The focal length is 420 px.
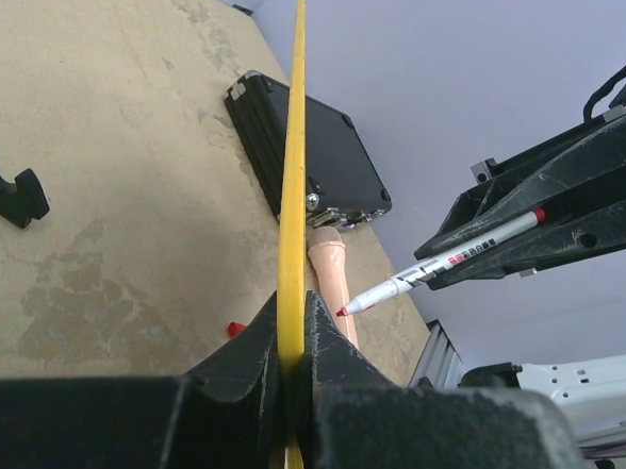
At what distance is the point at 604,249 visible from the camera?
225 millimetres

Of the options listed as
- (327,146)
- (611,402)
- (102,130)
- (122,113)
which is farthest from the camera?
(327,146)

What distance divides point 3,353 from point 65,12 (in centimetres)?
33.8

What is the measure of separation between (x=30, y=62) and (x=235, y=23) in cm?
46.2

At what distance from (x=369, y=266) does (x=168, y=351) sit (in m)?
0.433

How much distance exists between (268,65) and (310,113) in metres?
0.203

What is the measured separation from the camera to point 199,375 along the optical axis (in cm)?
7.5

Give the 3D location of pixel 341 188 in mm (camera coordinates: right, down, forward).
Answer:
(40, -65, 586)

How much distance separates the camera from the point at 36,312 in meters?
0.260

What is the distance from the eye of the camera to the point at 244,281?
0.428 meters

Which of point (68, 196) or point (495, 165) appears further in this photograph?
point (68, 196)

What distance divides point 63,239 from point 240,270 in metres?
0.172

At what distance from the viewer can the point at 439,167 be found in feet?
2.448

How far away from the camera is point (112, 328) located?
0.961 ft

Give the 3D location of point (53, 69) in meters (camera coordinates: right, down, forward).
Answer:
(-0.224, -0.143, 0.360)

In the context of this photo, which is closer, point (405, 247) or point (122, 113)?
point (122, 113)

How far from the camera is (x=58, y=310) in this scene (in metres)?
0.270

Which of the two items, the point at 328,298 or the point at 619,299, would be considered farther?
the point at 619,299

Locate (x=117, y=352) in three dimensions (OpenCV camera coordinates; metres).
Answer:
(-0.135, 0.081, 0.287)

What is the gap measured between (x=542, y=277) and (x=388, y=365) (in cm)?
34.2

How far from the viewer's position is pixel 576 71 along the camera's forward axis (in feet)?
2.070

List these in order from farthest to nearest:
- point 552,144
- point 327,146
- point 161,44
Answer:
point 327,146, point 161,44, point 552,144

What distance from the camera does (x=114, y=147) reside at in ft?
1.224
